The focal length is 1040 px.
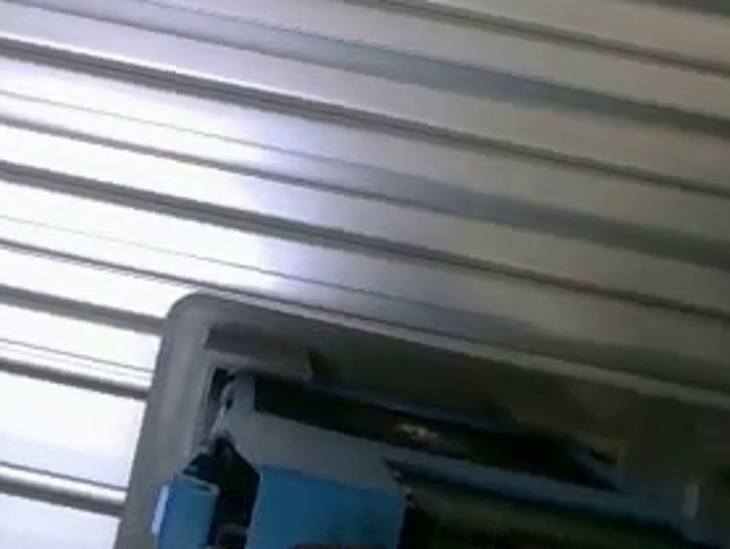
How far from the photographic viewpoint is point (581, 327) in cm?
34.8

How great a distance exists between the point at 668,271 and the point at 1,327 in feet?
0.72

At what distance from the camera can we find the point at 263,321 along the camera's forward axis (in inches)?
13.13

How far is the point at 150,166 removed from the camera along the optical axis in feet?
1.09

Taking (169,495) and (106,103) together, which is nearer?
(169,495)

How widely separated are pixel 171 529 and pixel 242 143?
179 millimetres

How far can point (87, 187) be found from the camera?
0.33 meters

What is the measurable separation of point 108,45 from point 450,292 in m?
0.14

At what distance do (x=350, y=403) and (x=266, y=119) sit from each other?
100 millimetres

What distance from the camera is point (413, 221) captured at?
340 millimetres

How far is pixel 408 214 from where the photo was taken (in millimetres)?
340

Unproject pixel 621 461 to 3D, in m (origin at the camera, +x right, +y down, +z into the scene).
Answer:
(0.080, 0.058, 0.343)

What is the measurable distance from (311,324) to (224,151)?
0.06 m

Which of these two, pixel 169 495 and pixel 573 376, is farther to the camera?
pixel 573 376

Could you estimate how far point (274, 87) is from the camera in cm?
33.4

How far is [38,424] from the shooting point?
33.6 cm

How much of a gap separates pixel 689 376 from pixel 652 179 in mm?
65

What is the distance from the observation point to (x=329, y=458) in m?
0.20

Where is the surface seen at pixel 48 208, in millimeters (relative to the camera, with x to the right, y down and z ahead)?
(-104, -21, 332)

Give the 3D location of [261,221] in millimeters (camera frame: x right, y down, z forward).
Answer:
(-34, -17, 337)
